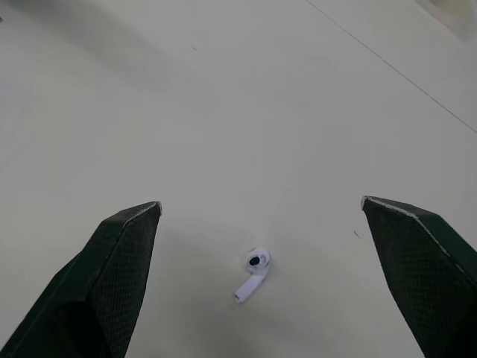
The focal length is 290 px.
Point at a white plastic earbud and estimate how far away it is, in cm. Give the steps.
Pixel: (257, 260)
Edge pixels: (248, 296), (259, 249)
Apparent size = sqrt((259 - 248)^2 + (296 - 249)^2) = 48 px
Actual size ≈ 2.5 cm
Distance from the camera = focal length * actual size / apparent size = 290 * 2.5 / 48 = 15.1 cm
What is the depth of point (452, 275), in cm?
6.1
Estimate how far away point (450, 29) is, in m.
0.395
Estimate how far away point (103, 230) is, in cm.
7.1
